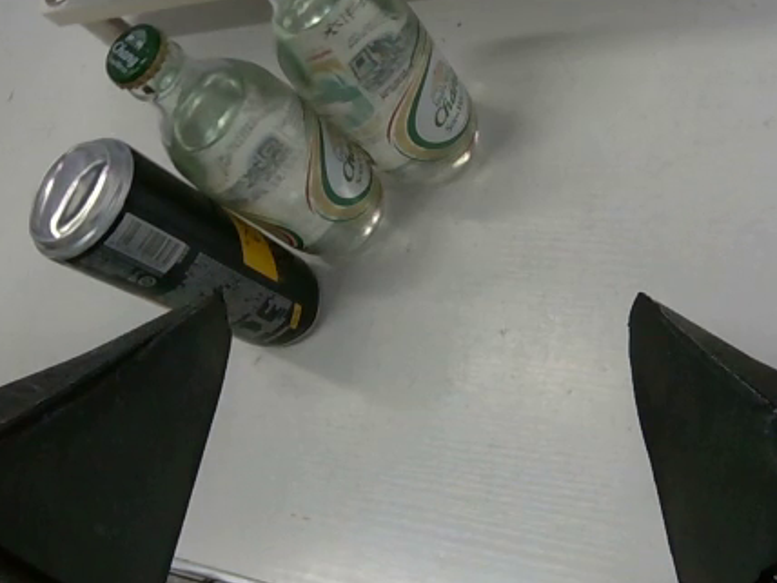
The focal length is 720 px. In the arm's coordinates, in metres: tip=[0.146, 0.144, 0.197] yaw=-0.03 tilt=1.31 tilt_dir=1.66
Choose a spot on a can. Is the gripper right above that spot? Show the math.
Can: at (115, 217)
Going straight down, the gripper lands at: (612, 434)
Offset right in the picture ≈ -0.161 m
Offset up in the picture ≈ 0.072 m
Picture right, in the arm's axes = (cos(yaw), sin(yaw)) = (cos(-0.03), sin(-0.03)) = (1.000, -0.030)
Picture up, in the arm's axes = (-sin(yaw), cos(yaw)) = (0.030, 1.000)
Move = offset right · picture right + offset up · picture up = -0.161 · (1.000, -0.030) + 0.072 · (0.030, 1.000) = (-0.159, 0.077) m
Goal = tip + move = (0.146, 0.144) + (-0.159, 0.077) = (-0.013, 0.221) m
Distance to move = √((-0.159)² + 0.077²) = 0.177 m
Lined up (within 0.02 m)? 0.177 ≥ 0.02, so no
